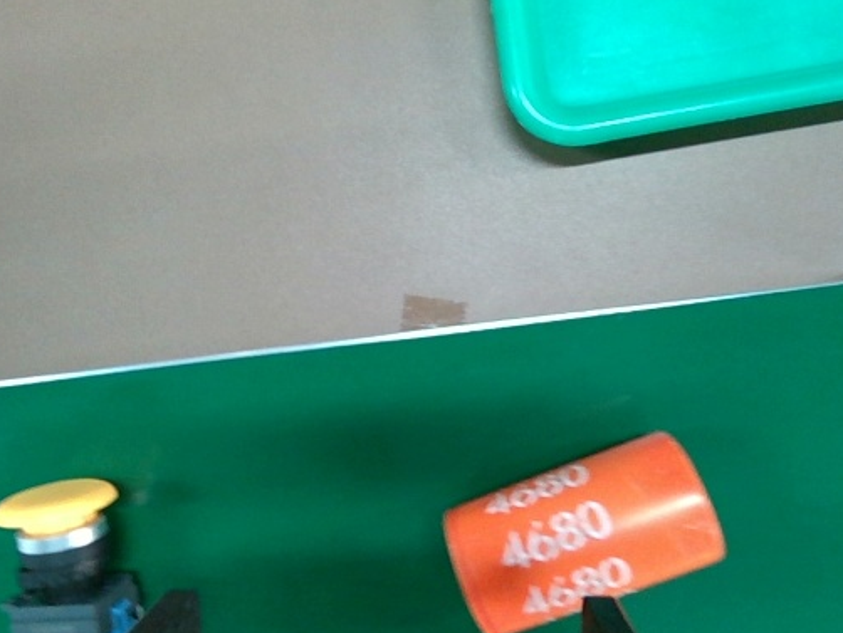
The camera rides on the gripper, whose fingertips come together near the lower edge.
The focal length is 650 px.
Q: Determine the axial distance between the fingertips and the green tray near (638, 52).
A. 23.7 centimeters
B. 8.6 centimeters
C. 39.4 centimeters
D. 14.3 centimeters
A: D. 14.3 centimeters
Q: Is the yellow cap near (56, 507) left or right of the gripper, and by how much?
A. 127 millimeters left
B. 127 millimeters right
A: A. 127 millimeters left
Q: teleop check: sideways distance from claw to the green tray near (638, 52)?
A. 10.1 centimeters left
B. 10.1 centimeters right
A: B. 10.1 centimeters right
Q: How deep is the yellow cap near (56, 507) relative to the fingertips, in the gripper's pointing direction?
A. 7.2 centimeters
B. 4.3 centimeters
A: A. 7.2 centimeters
